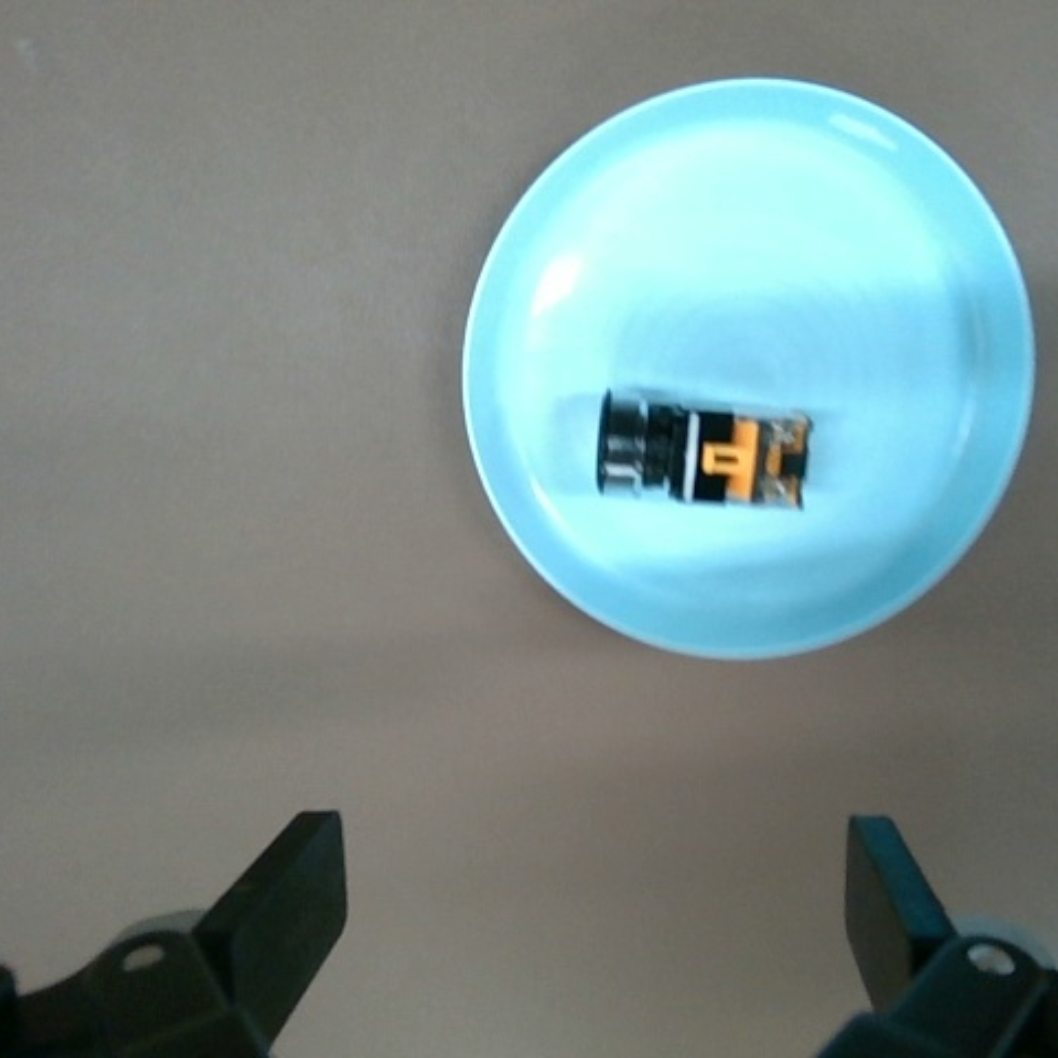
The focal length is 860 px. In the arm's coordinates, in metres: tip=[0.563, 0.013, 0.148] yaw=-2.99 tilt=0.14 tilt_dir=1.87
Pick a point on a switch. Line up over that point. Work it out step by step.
Switch: at (704, 448)
Spot straight below the gripper: (610, 630)
Gap right in the image ~ 0.031 m
Gap up in the image ~ 0.065 m
Image right, in the arm's axes = (cos(yaw), sin(yaw)) = (cos(-2.99), sin(-2.99)) = (-0.989, -0.151)
Image up, in the arm's axes = (-sin(yaw), cos(yaw)) = (0.151, -0.989)
Move = gap right * image right + gap up * image up = 0.031 * (-0.989, -0.151) + 0.065 * (0.151, -0.989) = (-0.021, -0.069) m
New position = tip + move = (0.563, 0.013) + (-0.021, -0.069) = (0.542, -0.056) m
Distance to move = sqrt((-0.021)**2 + (-0.069)**2) = 0.072 m
Lined up already (within 0.02 m)? 0.072 >= 0.02, so no
